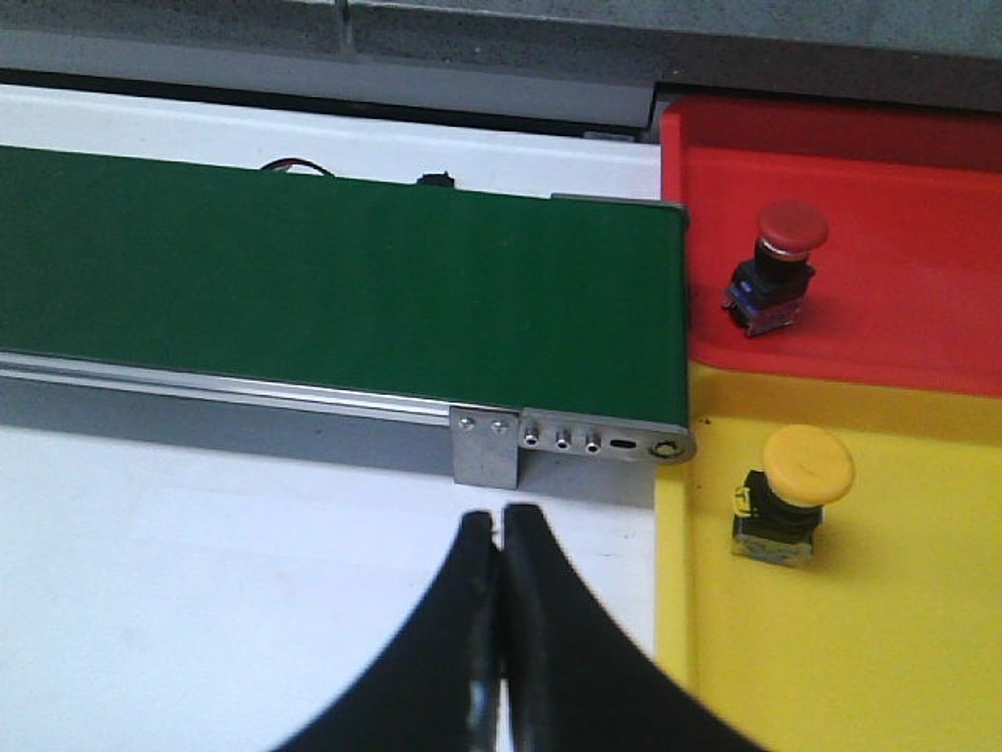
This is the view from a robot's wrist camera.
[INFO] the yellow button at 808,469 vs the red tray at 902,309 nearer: The yellow button
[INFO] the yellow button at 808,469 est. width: 3.6 cm
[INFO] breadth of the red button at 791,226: 3.5 cm
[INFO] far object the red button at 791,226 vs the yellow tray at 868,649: The red button
